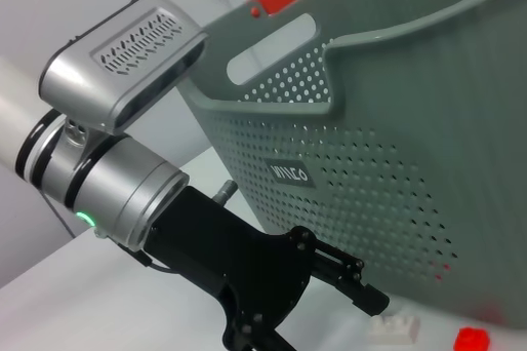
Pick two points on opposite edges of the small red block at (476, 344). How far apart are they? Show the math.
Real span ≈ 1.9 cm
Opposite edges: (455, 343), (488, 345)
Apparent span = √((488 - 455)² + (345 - 343)²) = 33 px
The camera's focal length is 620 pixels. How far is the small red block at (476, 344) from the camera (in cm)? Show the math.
Depth = focal length · real span / apparent span = 620 · 1.9 / 33 = 35.7 cm
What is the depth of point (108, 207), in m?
0.35
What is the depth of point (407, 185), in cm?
33.8
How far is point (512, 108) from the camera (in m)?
0.28
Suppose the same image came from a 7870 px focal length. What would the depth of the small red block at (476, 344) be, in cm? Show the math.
Depth = focal length · real span / apparent span = 7870 · 1.9 / 33 = 453.1 cm
